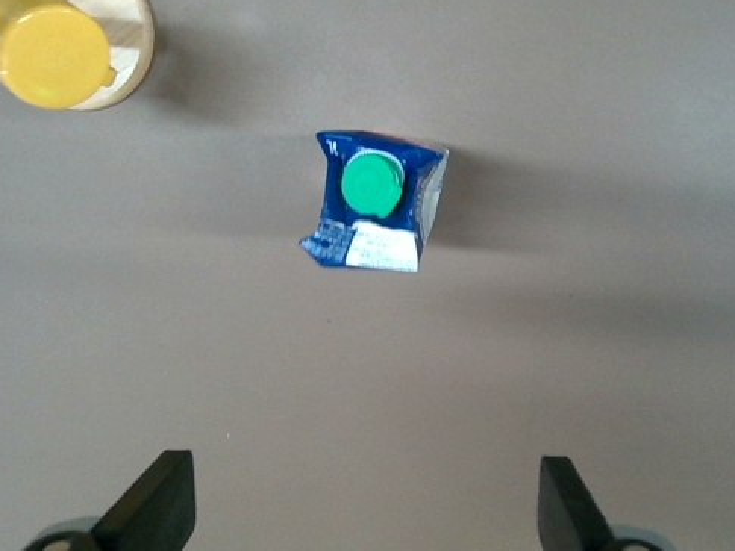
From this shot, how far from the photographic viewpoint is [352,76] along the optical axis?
1.607 ft

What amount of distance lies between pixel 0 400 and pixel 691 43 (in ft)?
2.335

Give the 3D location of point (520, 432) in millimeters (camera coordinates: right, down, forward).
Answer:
(143, 146, 541)

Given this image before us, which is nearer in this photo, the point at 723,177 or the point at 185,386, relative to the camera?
the point at 723,177

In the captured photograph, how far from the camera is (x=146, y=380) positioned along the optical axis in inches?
22.78

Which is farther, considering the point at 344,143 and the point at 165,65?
the point at 165,65

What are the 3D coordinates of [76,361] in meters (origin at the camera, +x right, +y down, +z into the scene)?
(-0.280, 0.082, 0.583)

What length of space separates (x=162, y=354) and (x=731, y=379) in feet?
1.715

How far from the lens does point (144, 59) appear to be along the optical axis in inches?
19.80

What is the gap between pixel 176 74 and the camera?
50.9cm

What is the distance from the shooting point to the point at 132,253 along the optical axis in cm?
55.1

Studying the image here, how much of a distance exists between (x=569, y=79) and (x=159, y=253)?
0.389 metres

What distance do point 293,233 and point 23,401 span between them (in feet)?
1.071

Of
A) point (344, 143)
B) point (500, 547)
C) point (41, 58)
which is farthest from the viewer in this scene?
point (500, 547)

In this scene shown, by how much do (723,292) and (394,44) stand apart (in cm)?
35.2

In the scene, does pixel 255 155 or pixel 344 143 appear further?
pixel 255 155

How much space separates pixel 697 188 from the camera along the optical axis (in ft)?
1.548

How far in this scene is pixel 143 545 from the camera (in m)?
0.126

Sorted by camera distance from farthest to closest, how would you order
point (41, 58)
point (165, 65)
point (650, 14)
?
point (165, 65) → point (650, 14) → point (41, 58)

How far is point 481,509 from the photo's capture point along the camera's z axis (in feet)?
1.849

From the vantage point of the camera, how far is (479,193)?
19.58 inches

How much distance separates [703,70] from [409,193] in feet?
1.017

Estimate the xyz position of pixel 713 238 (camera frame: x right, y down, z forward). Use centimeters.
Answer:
(29.4, -3.2, 47.9)
